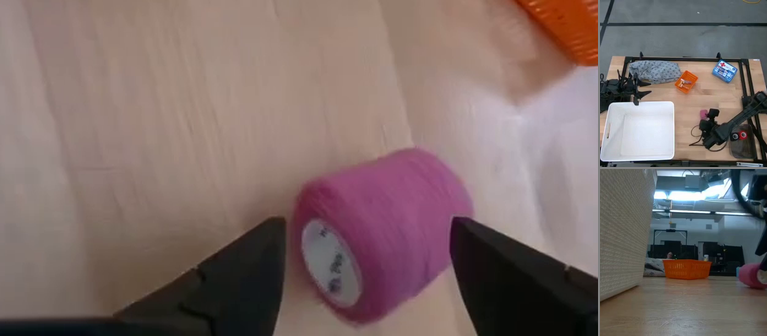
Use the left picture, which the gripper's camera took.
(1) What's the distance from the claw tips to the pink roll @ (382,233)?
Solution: 0.3 inches.
